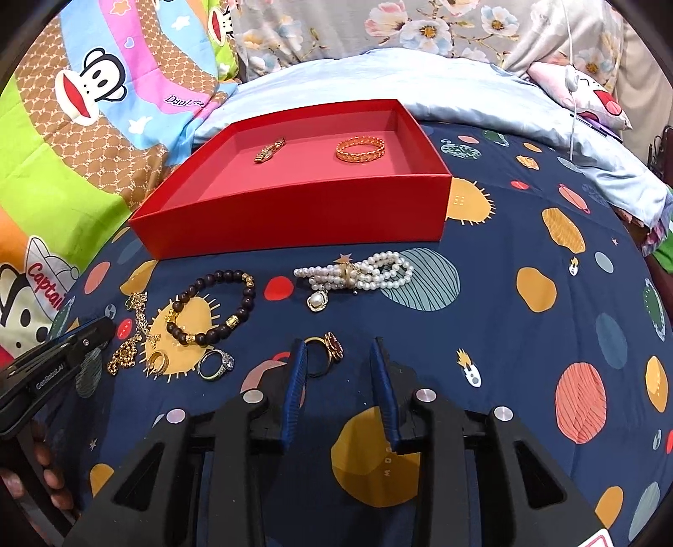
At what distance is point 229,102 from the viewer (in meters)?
0.52

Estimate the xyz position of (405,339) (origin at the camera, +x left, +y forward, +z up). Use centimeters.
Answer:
(-3.5, 13.0, -2.9)

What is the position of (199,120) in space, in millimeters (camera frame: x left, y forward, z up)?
(285, 404, 333)

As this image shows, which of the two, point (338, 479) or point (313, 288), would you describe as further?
point (313, 288)

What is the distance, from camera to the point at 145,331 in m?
0.15

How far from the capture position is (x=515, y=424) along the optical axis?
5.8cm

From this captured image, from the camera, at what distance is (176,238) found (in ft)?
0.57

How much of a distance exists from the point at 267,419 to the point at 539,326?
0.489ft

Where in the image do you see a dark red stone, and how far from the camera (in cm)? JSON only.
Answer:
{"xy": [326, 349], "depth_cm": 13.3}

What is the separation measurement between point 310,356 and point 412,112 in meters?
0.38

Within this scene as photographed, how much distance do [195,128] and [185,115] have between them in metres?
0.06

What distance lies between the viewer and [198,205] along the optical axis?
0.490ft

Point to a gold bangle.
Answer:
(361,150)

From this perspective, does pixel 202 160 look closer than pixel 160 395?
No

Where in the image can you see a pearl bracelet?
(358, 274)

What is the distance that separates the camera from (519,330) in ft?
0.39

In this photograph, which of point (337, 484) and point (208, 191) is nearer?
point (337, 484)

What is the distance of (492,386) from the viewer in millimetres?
105

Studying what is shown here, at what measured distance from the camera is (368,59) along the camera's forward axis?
755 mm

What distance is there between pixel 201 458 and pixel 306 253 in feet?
0.46
